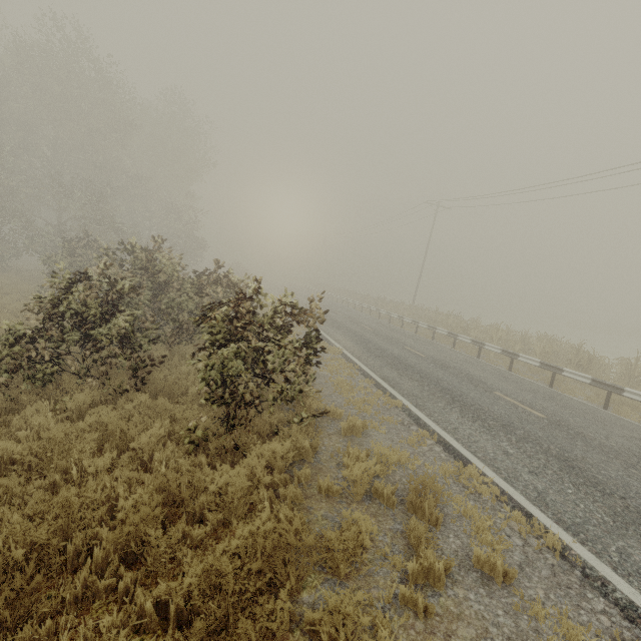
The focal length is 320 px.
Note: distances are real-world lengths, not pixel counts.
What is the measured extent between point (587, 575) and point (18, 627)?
599cm

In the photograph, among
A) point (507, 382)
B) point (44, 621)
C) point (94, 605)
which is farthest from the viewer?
point (507, 382)

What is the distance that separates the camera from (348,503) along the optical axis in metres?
4.75

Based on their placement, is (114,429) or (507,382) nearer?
(114,429)

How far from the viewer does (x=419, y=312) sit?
29.3 metres

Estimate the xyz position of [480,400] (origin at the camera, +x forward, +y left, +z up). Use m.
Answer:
(9.41, -4.69, -2.34)

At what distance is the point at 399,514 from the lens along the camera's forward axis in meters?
4.66

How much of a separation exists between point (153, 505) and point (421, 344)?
620 inches

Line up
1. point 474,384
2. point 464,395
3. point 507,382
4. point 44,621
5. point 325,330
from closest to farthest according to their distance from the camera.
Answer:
1. point 44,621
2. point 464,395
3. point 474,384
4. point 507,382
5. point 325,330

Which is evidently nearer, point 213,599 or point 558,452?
point 213,599

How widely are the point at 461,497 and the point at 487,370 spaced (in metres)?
9.83

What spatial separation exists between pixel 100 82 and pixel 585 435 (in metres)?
32.1

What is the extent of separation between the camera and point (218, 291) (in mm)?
10594

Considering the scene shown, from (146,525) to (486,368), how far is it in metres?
13.9

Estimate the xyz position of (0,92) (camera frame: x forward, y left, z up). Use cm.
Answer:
(2044, 2041, 1453)

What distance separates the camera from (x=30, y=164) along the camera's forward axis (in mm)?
22359

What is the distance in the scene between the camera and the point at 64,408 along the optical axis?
5969mm

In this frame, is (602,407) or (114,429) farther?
(602,407)

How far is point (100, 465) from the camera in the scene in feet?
14.8

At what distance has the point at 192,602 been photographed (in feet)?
9.33

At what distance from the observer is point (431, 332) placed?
2461 centimetres
